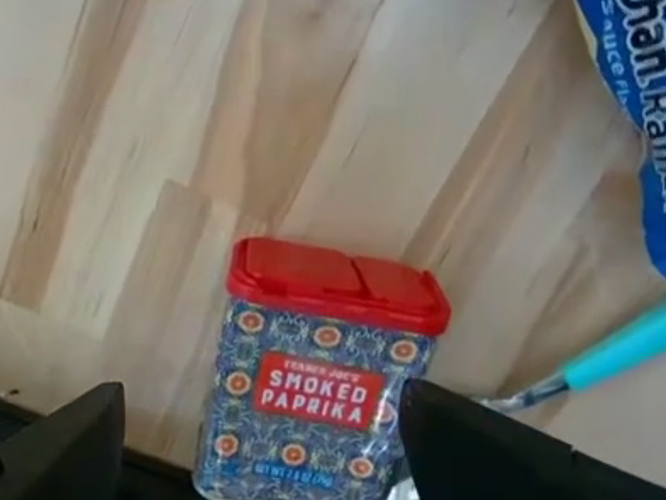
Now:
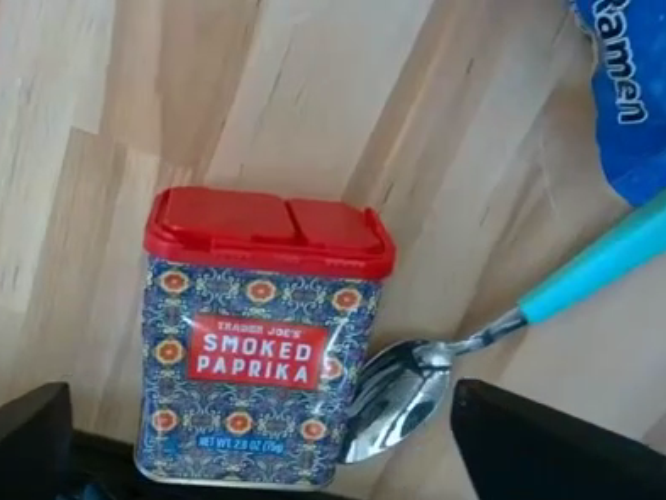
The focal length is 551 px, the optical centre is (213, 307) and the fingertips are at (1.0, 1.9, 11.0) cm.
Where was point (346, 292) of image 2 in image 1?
[404, 344]
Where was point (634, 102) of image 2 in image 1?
out of view
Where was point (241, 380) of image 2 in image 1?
[300, 415]
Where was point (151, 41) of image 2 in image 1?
[245, 113]
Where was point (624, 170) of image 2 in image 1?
out of view
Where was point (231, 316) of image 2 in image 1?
[298, 356]
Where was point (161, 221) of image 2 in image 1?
[243, 266]
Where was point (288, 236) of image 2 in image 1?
[355, 289]
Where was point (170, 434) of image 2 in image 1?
[230, 459]
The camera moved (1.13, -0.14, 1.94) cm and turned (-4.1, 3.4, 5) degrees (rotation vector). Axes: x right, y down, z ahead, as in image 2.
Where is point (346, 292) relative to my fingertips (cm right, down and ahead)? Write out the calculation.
In image 1: (404, 344)
Lens distortion: small
Corrected for the turn = (404, 344) rotated by (4.1, -3.4, -5) degrees = (369, 289)
Parallax in x = 369 - 346 = 23 px
Pixels from centre = 369 - 213 = 156 px
Depth = (focal length * move right - pixels from centre * move ahead) / parallax = (551 * 1.13 - 156 * 1.94) / 23 = (622.63 - 302.64) / 23 = 319.99 / 23 = 13.9 cm
Right of the camera = (x - centre x) * depth / focal length = (346 - 213) * 13.9 / 551 = 3.4 cm
Down from the camera = (y - centre y) * depth / focal length = (292 - 307) * 13.9 / 551 = -0.4 cm
Offset = (right, down, depth) - fingertips = (3.4, -0.4, 13.9) - (1.0, 1.9, 11.0) = (2.4, -2.3, 2.9) cm
Between the fingers? no
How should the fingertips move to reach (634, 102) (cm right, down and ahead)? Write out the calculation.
In image 1: out of view, so can't triangulate
Estimated depth: about 13.9 cm
Right of the camera: about 10.8 cm
Down from the camera: about -5.2 cm
Offset = (right, down, depth) - fingertips = (10.8, -5.2, 13.9) - (1.0, 1.9, 11.0) = (9.8, -7.1, 2.9) cm
Between the fingers? no
